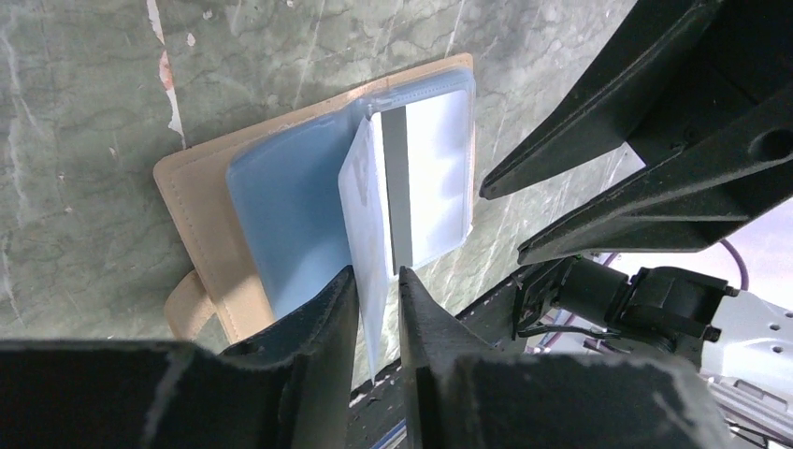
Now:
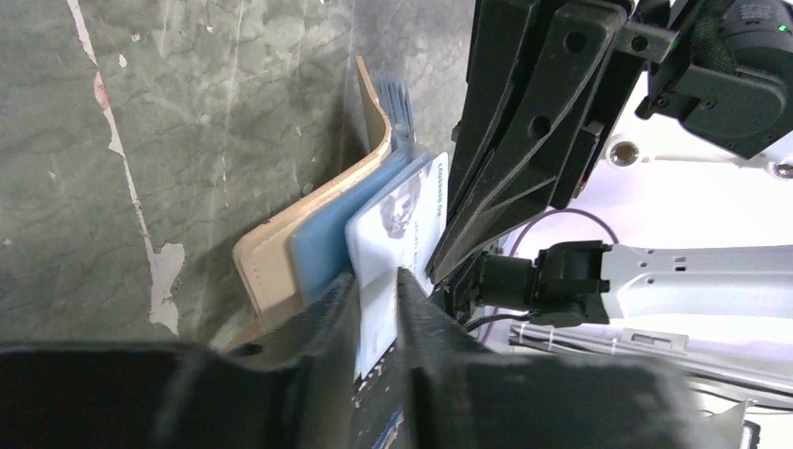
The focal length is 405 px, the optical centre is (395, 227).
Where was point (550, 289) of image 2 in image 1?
[641, 315]
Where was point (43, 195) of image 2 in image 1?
[103, 169]
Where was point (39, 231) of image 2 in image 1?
[97, 201]
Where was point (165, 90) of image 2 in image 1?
[233, 69]
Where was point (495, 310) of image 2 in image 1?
[569, 318]
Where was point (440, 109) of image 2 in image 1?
[559, 93]
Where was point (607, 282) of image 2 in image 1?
[718, 331]
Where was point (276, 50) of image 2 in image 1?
[364, 25]
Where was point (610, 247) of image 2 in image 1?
[735, 292]
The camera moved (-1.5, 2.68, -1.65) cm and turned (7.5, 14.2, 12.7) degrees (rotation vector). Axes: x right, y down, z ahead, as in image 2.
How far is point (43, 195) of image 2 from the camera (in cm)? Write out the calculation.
Same point in image 1: (103, 169)
Lens distortion: small
Corrected for the turn = (103, 169) rotated by (-7.5, -14.2, -12.7) degrees = (-88, 310)
Disparity in x = -88 - 43 = -131 px
Pixels from centre = -88 - 395 = -483 px
Depth = (focal length × move right - pixels from centre × move ahead) / disparity = (405 × (-1.5) - (-483) × (-1.65)) / (-131) = (-607.5 - 796.95) / (-131) = -1404.45 / (-131) = 10.7 cm
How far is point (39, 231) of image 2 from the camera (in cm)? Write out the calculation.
Same point in image 1: (97, 201)
Lens distortion: small
Corrected for the turn = (97, 201) rotated by (-7.5, -14.2, -12.7) degrees = (-93, 352)
Disparity in x = -93 - 39 = -132 px
Pixels from centre = -93 - 395 = -488 px
Depth = (focal length × move right - pixels from centre × move ahead) / disparity = (405 × (-1.5) - (-488) × (-1.65)) / (-132) = (-607.5 - 805.2) / (-132) = -1412.7 / (-132) = 10.7 cm
